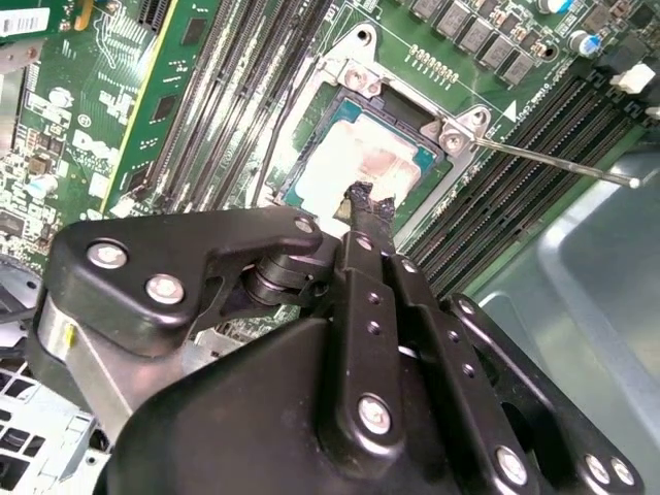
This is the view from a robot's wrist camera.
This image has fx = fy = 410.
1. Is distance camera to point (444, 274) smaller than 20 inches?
Yes
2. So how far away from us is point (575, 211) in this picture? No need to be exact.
7 inches
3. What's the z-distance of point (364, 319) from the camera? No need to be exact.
3 inches
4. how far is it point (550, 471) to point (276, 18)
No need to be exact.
6 inches
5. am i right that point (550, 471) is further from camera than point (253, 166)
No
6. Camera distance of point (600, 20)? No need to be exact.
6 inches
